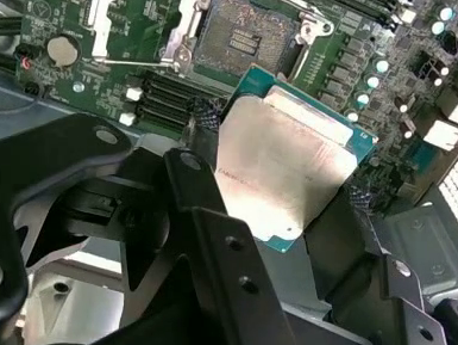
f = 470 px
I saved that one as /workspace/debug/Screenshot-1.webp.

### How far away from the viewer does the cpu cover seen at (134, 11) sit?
~31.5 centimeters

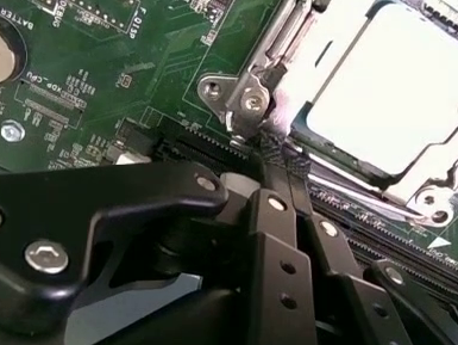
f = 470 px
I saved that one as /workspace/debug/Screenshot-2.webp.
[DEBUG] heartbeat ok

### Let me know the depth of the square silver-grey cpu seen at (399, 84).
~13.9 centimeters

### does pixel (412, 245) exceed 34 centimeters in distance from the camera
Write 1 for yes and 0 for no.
0

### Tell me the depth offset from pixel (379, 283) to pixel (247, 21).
~3.0 centimeters

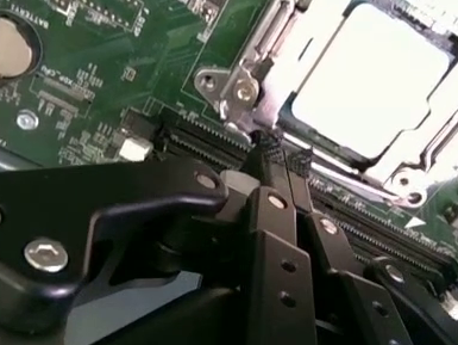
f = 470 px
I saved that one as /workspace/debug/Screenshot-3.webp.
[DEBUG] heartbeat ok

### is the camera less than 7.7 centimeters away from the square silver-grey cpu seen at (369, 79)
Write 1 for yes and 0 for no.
0

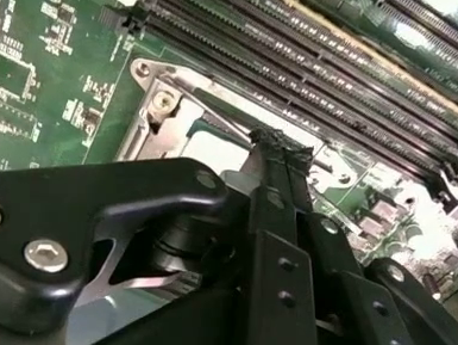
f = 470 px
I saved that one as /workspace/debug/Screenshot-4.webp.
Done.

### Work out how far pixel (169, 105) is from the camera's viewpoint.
~18.2 centimeters

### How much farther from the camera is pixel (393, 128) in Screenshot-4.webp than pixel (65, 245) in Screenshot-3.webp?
10.8 centimeters

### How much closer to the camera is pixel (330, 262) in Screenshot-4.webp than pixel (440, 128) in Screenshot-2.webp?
4.1 centimeters

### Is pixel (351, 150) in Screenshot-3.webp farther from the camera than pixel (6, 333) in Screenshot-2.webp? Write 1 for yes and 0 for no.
1

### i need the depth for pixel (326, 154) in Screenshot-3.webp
~17.7 centimeters

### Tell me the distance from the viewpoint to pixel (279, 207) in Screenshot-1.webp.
~15.0 centimeters

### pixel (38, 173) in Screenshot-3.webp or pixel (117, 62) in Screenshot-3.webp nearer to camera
Pixel (38, 173) in Screenshot-3.webp

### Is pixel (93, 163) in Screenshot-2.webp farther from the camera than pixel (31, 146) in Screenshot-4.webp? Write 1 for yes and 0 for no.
0

